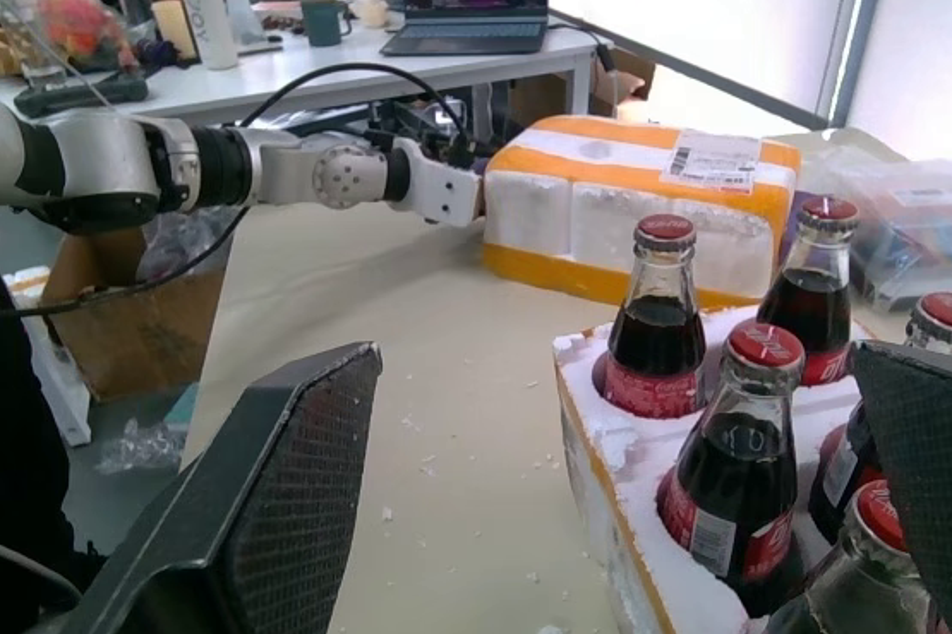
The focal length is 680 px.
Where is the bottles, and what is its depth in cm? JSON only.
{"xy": [728, 430], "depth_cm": 24.6}
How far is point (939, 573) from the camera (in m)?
0.08
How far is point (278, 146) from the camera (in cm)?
52.0
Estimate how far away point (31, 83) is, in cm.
126.4
